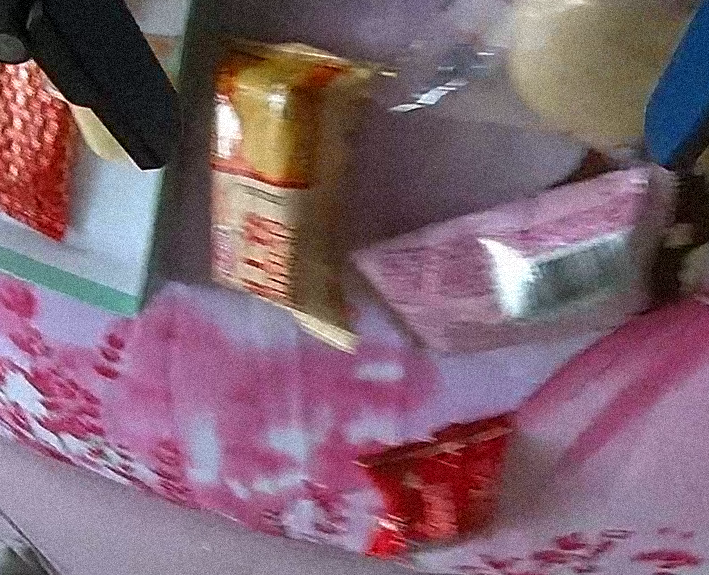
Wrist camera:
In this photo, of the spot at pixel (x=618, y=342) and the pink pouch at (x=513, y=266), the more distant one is the spot at pixel (x=618, y=342).
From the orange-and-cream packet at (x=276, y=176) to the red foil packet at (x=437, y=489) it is 14 centimeters.
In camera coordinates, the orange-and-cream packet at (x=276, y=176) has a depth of 16 centimeters.
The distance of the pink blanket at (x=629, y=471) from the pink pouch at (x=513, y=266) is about 15 centimeters.
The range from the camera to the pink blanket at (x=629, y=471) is 23 centimeters.
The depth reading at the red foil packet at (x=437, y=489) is 22 centimeters.
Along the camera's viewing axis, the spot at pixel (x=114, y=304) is 21 centimeters out.
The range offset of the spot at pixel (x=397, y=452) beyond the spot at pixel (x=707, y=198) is 5 centimeters.
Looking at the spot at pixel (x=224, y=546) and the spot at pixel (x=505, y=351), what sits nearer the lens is the spot at pixel (x=505, y=351).
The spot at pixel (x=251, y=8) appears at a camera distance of 17 centimeters.
